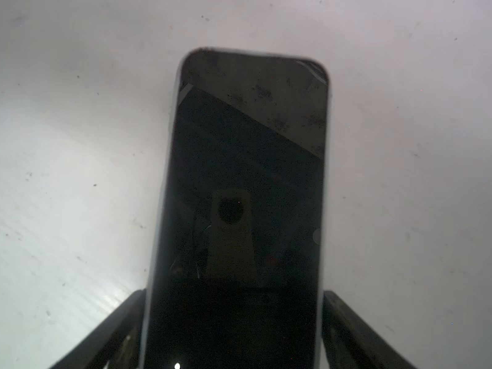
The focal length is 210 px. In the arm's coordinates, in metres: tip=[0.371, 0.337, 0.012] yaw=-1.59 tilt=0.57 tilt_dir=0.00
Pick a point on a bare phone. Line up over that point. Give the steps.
Bare phone: at (234, 303)
Spot straight below the gripper: (228, 301)
Gap right in the image ≈ 0.003 m
Gap up in the image ≈ 0.001 m
Image right, in the arm's axes = (cos(yaw), sin(yaw)) = (cos(-1.59), sin(-1.59)) = (-0.019, -1.000)
Image up, in the arm's axes = (-sin(yaw), cos(yaw)) = (1.000, -0.019)
Move = gap right * image right + gap up * image up = 0.003 * (-0.019, -1.000) + 0.001 * (1.000, -0.019) = (0.001, -0.003) m
Goal = tip + move = (0.371, 0.337) + (0.001, -0.003) = (0.372, 0.334) m
Distance to move = sqrt(0.001^2 + (-0.003)^2) = 0.003 m
Lined up before the move (within 0.02 m)? 0.003 < 0.02, so yes
